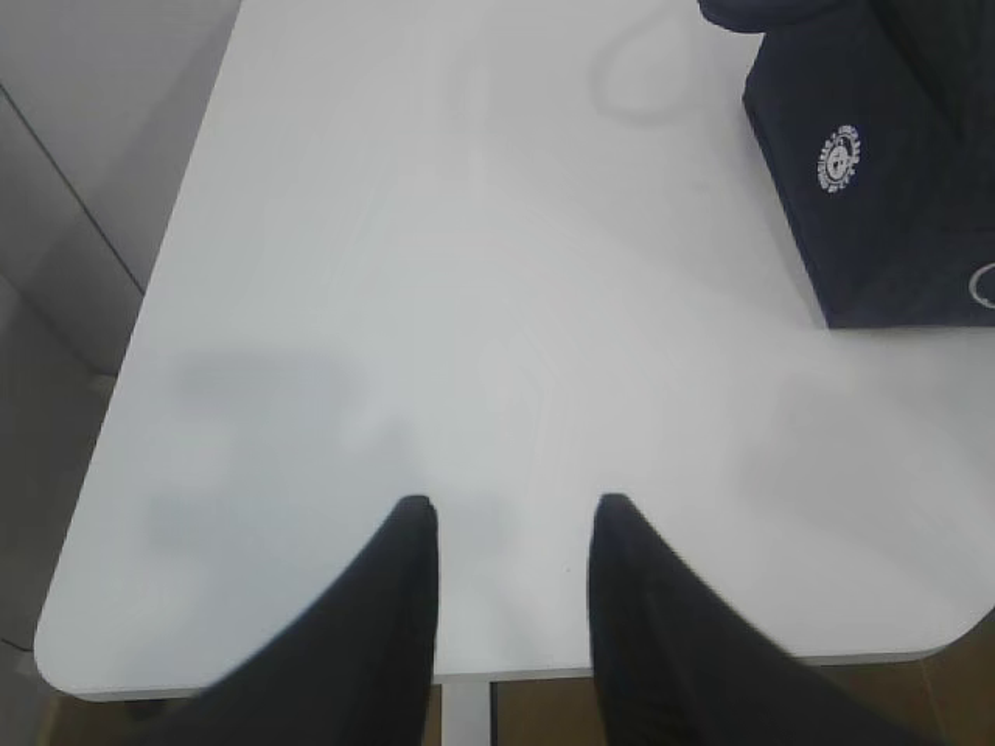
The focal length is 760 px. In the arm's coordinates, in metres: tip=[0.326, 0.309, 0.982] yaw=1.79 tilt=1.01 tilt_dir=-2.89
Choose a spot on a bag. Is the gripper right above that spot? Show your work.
Bag: at (886, 173)
Spot straight below the gripper: below the picture
Offset right in the picture ~ 0.174 m
Offset up in the picture ~ 0.245 m
Picture right, in the arm's axes = (cos(yaw), sin(yaw)) = (cos(1.79), sin(1.79)) = (-0.217, 0.976)
Picture up, in the arm's axes = (-sin(yaw), cos(yaw)) = (-0.976, -0.217)
Move = offset right * picture right + offset up * picture up = 0.174 * (-0.217, 0.976) + 0.245 * (-0.976, -0.217) = (-0.277, 0.117) m
New position = tip + move = (0.326, 0.309) + (-0.277, 0.117) = (0.049, 0.426) m
Length of the move = sqrt((-0.277)**2 + 0.117**2) = 0.301 m
Lined up (within 0.02 m)? 0.301 >= 0.02, so no
